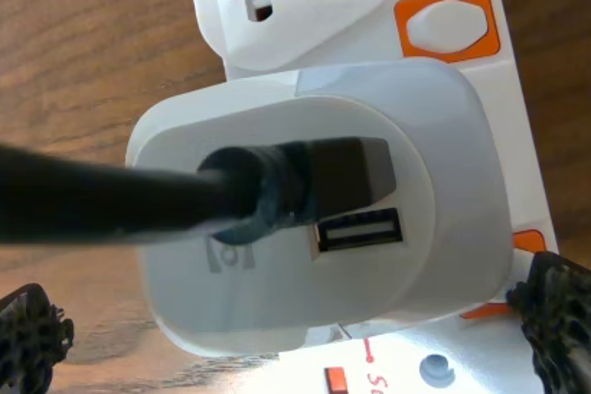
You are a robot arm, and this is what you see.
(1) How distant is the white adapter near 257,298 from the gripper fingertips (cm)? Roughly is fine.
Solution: ~2 cm.
